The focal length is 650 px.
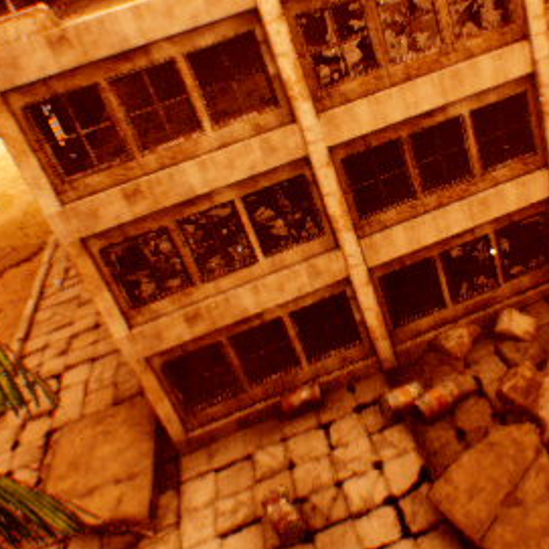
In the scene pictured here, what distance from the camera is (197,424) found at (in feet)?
51.5

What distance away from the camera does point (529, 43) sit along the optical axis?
39.6 feet

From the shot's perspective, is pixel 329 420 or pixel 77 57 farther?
pixel 329 420

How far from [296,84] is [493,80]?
4.09m

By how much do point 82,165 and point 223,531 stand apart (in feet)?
26.2

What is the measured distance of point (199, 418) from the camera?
1561 cm

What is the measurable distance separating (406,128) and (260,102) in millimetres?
3549

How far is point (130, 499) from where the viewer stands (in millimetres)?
14674

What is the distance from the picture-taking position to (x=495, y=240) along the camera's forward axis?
14.5m

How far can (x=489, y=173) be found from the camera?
13567 mm

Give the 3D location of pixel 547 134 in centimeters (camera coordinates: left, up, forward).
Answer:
(-590, 300, 1307)

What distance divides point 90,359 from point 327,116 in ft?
37.9

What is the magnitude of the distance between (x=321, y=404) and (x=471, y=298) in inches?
167

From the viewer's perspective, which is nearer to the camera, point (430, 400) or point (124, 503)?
point (430, 400)

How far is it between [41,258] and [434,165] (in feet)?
61.9

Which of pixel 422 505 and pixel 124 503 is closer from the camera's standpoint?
pixel 422 505

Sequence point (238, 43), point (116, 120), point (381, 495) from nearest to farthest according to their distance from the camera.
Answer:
point (116, 120), point (381, 495), point (238, 43)

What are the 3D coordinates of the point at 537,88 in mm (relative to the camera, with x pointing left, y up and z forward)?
(-5490, 3873, 12522)

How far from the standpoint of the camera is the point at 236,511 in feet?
45.6

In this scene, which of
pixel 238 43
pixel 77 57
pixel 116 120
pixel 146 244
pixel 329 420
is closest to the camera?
pixel 77 57

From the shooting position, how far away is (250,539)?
13.3 metres

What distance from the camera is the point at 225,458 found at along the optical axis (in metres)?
15.2

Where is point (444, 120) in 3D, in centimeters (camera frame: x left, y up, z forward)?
(-354, 320, 1281)
